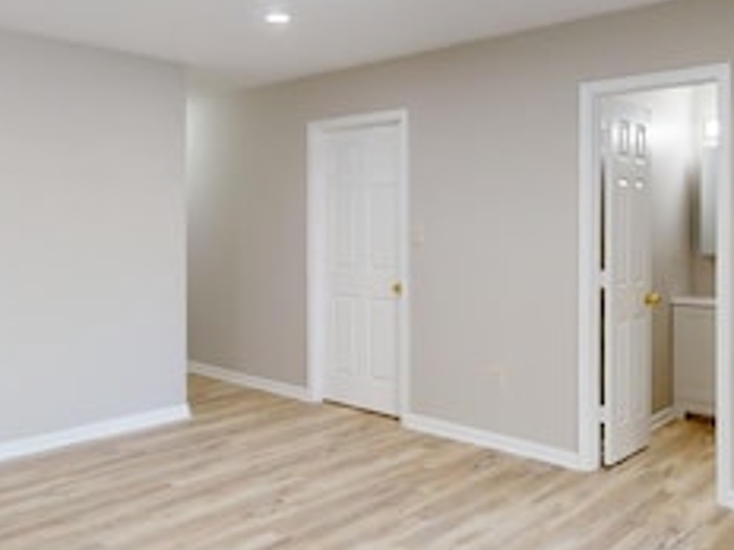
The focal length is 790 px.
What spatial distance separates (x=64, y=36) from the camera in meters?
4.42

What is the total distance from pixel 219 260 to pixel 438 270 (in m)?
2.33

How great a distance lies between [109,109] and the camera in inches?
189

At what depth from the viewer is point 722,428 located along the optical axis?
3961 millimetres

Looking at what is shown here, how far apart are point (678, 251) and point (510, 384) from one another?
1793 millimetres

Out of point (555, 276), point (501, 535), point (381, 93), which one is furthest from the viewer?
point (381, 93)

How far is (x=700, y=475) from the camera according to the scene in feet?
14.6

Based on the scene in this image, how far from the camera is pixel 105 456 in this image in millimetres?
4398

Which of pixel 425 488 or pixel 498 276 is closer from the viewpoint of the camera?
pixel 425 488

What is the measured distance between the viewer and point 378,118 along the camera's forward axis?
5416 mm

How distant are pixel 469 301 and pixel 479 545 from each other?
1.87 meters

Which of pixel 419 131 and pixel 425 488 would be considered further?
pixel 419 131

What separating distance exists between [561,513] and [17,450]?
295cm

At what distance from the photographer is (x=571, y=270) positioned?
14.8ft

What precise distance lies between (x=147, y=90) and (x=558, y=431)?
3255 mm

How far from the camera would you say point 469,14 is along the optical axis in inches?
167

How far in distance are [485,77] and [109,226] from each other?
8.07 ft

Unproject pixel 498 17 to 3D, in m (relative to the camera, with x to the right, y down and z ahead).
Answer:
(0.65, -1.36, 4.31)

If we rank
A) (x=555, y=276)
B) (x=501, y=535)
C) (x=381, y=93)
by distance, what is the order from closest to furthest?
(x=501, y=535), (x=555, y=276), (x=381, y=93)

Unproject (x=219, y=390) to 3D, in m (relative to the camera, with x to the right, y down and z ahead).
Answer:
(-1.22, 0.93, 6.29)

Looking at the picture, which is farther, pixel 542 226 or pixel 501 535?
pixel 542 226

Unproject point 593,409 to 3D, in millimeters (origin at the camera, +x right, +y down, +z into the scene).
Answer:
(1190, 732, 4487)

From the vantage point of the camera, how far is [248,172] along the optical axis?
6399mm
